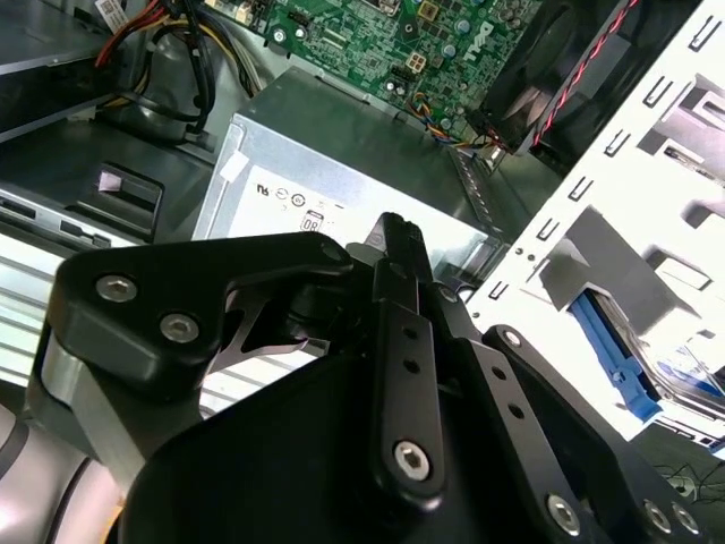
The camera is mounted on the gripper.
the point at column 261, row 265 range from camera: 97 millimetres
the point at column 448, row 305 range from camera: 119 millimetres
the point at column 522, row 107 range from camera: 227 millimetres
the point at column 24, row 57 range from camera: 225 millimetres
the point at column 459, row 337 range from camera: 107 millimetres
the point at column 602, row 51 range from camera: 172 millimetres
